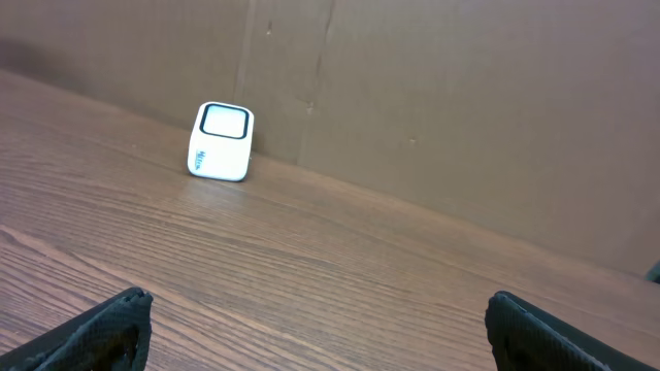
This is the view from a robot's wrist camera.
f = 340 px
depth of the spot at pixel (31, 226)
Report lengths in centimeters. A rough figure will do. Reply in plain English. 34 cm, roughly.
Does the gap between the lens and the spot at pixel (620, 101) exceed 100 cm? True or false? False.
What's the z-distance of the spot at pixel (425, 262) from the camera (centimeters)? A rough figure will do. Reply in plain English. I'd say 47 cm.
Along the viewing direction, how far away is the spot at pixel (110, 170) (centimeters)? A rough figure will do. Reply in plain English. Maybe 47 cm.
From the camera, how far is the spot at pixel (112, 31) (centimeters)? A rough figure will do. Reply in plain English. Looks like 65 cm.
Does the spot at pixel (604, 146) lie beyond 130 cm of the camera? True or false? False.
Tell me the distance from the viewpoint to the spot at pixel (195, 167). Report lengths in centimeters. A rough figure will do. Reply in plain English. About 51 cm from the camera.
